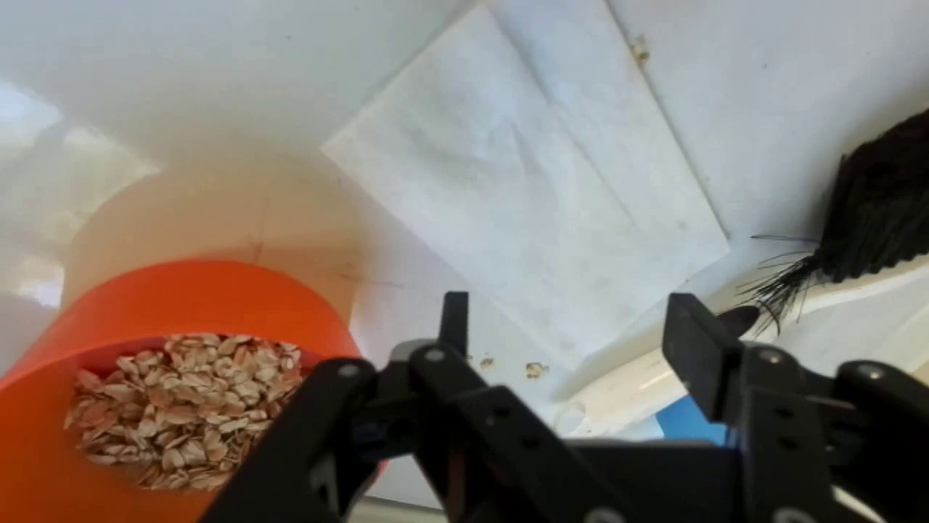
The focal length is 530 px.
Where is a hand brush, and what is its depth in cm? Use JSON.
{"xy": [875, 231], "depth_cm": 23.4}
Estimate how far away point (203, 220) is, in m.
0.167
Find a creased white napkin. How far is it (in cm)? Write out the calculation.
Pixel: (511, 147)
Opposite edges: (450, 265), (646, 85)
Span in the image = √((646 - 450)² + (265 - 85)²) = 266 px
Physical span ≈ 9.6 cm
Depth = focal length × physical span / span in the image = 530 × 9.6 / 266 = 19.1 cm
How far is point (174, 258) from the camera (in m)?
0.172
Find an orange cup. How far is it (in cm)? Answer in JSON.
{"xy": [182, 296], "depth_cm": 15.0}
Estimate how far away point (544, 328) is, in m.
0.248
